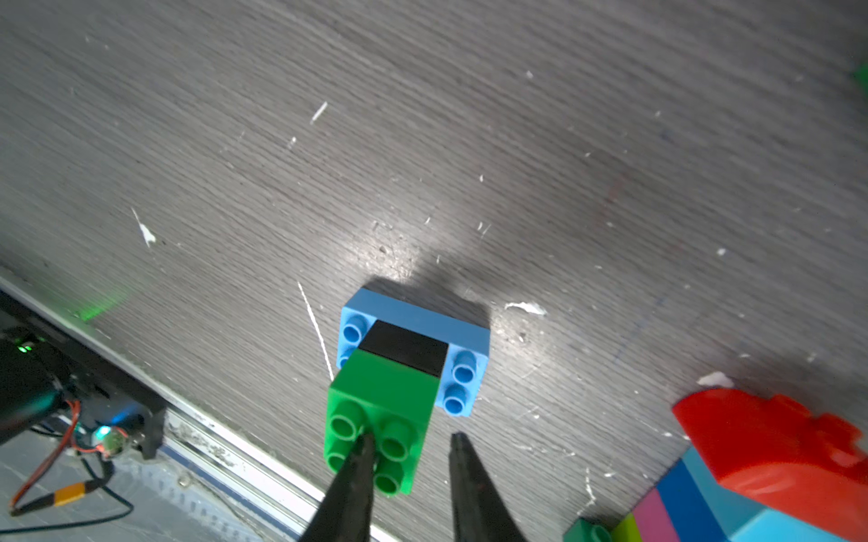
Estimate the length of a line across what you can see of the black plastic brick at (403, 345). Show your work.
Actual span: about 3.0 cm
Opposite edges: (367, 332), (444, 361)
Apparent span = sqrt((444 - 367)^2 + (361 - 332)^2) = 82 px
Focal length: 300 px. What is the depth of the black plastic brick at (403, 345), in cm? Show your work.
Depth = focal length * actual span / apparent span = 300 * 3.0 / 82 = 11.0 cm
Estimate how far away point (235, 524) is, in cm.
25.5
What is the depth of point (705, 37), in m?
0.086
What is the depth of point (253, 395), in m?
0.195
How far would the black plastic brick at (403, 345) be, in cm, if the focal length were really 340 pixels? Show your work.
Depth = focal length * actual span / apparent span = 340 * 3.0 / 82 = 12.4 cm
